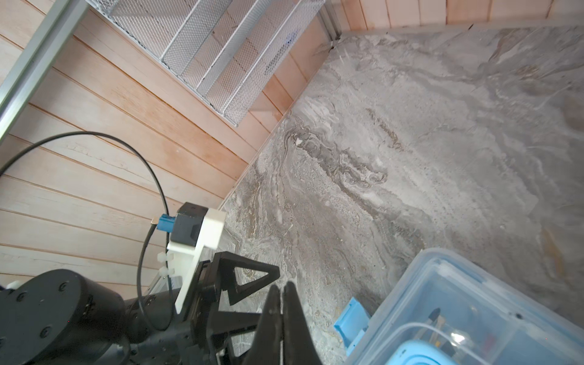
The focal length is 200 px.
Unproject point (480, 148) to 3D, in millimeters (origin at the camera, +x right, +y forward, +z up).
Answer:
(283, 284, 40)

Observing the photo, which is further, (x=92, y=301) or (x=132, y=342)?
(x=132, y=342)

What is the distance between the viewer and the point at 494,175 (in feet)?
0.867

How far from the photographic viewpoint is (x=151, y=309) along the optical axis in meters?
0.197

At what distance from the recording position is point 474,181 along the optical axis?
27.3 cm

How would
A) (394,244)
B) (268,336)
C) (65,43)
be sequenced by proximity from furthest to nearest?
(65,43) → (394,244) → (268,336)

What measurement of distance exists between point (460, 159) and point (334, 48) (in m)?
0.437

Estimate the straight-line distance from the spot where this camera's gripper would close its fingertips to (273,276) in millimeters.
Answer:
191

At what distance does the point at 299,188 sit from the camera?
45.2cm

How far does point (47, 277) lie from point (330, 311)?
328mm

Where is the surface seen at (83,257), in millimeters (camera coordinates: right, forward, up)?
(-507, 530, -193)

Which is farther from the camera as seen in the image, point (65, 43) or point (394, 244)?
point (65, 43)

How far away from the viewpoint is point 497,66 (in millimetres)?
312

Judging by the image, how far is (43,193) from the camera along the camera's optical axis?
432 millimetres

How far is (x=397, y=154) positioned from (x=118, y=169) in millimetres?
605

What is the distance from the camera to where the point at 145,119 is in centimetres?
47.6

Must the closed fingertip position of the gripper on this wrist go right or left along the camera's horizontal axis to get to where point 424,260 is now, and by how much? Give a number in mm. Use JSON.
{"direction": "right", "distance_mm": 155}

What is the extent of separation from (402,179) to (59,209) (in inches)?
27.96

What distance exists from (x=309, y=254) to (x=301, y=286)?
52 millimetres

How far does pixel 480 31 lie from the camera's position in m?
0.347

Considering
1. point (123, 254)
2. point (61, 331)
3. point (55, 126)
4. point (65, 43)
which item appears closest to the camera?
point (61, 331)

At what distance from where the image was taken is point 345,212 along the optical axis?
1.198 feet

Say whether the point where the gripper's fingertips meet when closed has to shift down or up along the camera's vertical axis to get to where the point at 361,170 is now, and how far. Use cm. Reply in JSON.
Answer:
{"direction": "up", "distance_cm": 6.5}

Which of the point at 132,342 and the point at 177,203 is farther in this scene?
the point at 177,203

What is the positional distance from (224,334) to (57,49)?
498mm

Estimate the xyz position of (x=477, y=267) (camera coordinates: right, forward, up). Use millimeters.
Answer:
(177, 180, -74)

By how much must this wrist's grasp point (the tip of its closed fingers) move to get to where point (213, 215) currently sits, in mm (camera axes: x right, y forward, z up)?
(-63, 106, 17)
